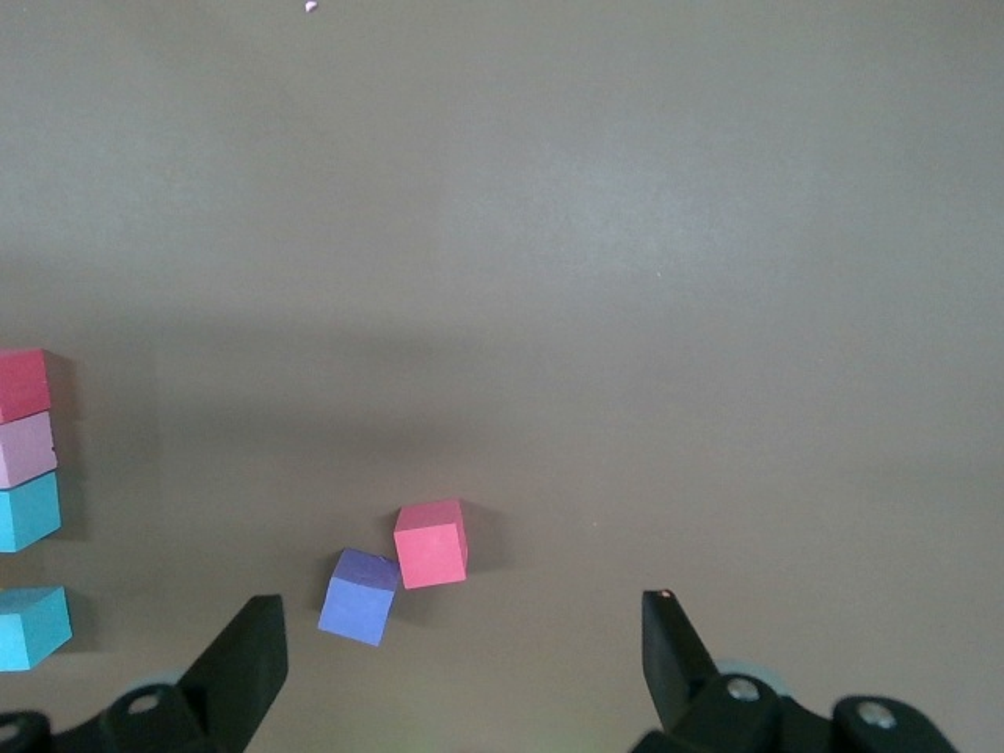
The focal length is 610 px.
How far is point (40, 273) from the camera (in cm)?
57.9
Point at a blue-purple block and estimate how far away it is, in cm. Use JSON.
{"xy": [364, 581], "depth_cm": 58.1}
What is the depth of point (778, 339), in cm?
58.7
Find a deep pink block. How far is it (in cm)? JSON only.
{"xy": [430, 540], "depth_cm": 56.3}
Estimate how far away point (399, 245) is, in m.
0.572
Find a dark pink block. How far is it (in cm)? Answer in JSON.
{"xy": [22, 367], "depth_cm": 57.0}
